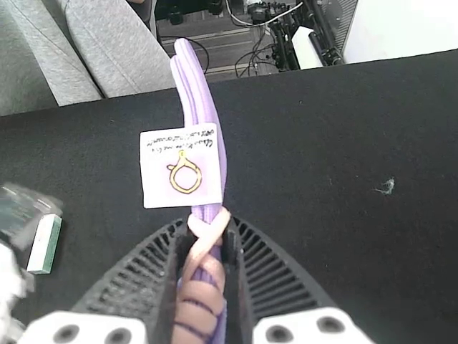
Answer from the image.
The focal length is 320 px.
Give the depth of the pouch relative to the camera. [centimeters] A rough figure will do. Digits only.
=> 14
How far is the small green-and-white block @ [44, 244] to the pouch @ [195, 86], in centimeters? A rough figure will do. Digits only.
=> 29
what depth is the small green-and-white block at
[centimeters] A rough figure will do. Digits only.
=> 34
Report the longest visible dimension of the small green-and-white block. [centimeters] A rough figure will do. Digits only.
=> 6
